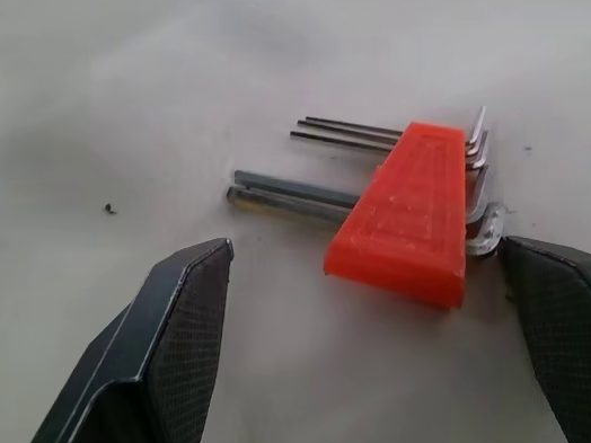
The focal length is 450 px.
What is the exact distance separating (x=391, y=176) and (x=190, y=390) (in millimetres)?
63

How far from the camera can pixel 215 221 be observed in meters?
0.12

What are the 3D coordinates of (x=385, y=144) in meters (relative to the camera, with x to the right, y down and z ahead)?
(0.024, -0.021, 0.121)

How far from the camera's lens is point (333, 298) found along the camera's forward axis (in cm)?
10.0

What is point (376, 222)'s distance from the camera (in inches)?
3.71

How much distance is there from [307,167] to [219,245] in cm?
3.7

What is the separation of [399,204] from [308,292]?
2.8cm

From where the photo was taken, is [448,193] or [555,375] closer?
[555,375]

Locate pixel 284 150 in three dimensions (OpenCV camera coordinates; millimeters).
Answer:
(-3, -20, 128)

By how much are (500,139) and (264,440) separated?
93 millimetres

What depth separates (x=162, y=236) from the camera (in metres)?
0.12

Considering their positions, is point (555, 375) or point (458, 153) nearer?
point (555, 375)

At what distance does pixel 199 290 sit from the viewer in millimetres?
80

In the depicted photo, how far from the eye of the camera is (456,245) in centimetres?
8.9

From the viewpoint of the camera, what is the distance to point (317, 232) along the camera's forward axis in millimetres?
111

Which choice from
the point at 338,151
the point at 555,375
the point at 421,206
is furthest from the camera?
the point at 338,151

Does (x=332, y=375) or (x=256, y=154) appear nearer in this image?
(x=332, y=375)

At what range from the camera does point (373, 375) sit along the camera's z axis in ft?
0.29

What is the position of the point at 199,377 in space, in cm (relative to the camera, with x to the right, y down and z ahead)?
(-1.6, 2.7, 7.6)

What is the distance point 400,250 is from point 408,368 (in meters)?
0.02

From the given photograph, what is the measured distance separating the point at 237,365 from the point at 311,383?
16mm

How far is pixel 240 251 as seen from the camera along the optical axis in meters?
0.11

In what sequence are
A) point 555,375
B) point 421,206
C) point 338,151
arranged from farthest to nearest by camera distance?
point 338,151, point 421,206, point 555,375
